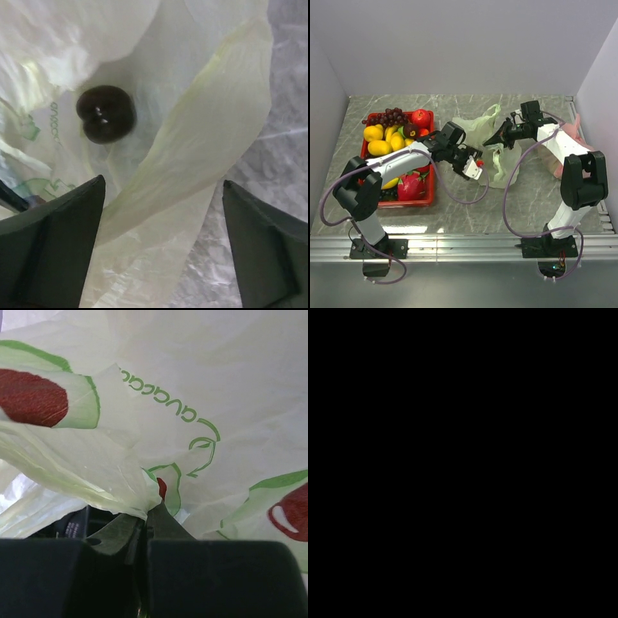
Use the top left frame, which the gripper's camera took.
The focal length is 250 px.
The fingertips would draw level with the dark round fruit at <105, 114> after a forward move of 11.5cm.
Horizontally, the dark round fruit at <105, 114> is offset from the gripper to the left.
